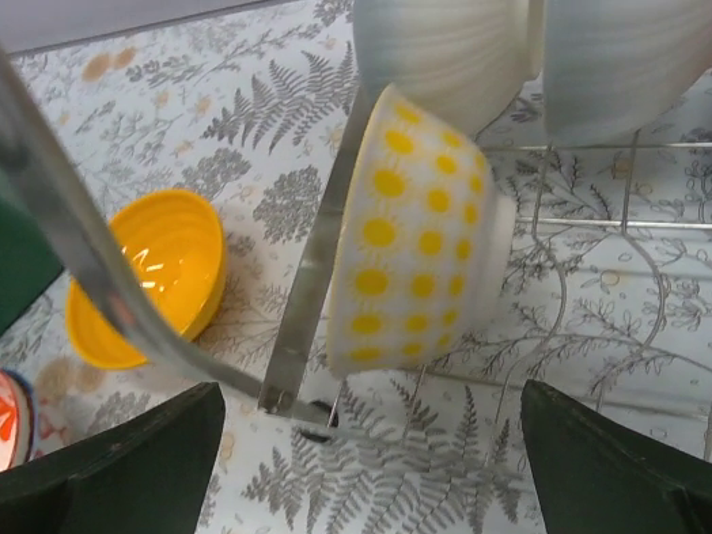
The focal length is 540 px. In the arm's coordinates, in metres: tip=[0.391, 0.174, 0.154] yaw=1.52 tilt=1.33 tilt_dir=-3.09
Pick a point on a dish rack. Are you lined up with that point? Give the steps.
Dish rack: pixel (36, 185)
Where the gripper would land, going straight down: (479, 473)
Error right in the image ≈ -0.076 m
Error up in the image ≈ 0.051 m
Image right, in the arm's axes = (cos(yaw), sin(yaw)) = (cos(1.52), sin(1.52)) = (0.051, 0.999)
Image up, in the arm's axes = (-sin(yaw), cos(yaw)) = (-0.999, 0.051)
Move = error right · image right + error up · image up = -0.076 · (0.051, 0.999) + 0.051 · (-0.999, 0.051) = (-0.055, -0.073) m
New position = tip + move = (0.391, 0.174) + (-0.055, -0.073) = (0.336, 0.101) m
Distance to move = √((-0.055)² + (-0.073)²) = 0.091 m
Lined up (within 0.02 m)? 0.091 ≥ 0.02, so no
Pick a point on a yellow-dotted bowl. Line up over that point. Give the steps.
Yellow-dotted bowl: pixel (409, 234)
Where the gripper would land, going straight down: (479, 473)
Error right in the image ≈ 0.011 m, ignoring height (the point only appears left of the landing spot because of the viewpoint)
Error up in the image ≈ 0.053 m
Image right, in the arm's axes = (cos(yaw), sin(yaw)) = (cos(1.52), sin(1.52)) = (0.051, 0.999)
Image up, in the arm's axes = (-sin(yaw), cos(yaw)) = (-0.999, 0.051)
Move = error right · image right + error up · image up = 0.011 · (0.051, 0.999) + 0.053 · (-0.999, 0.051) = (-0.052, 0.014) m
New position = tip + move = (0.391, 0.174) + (-0.052, 0.014) = (0.339, 0.188) m
Distance to move = √((-0.052)² + 0.014²) = 0.054 m
Lined up to begin with (within 0.02 m)? 0.054 ≥ 0.02, so no
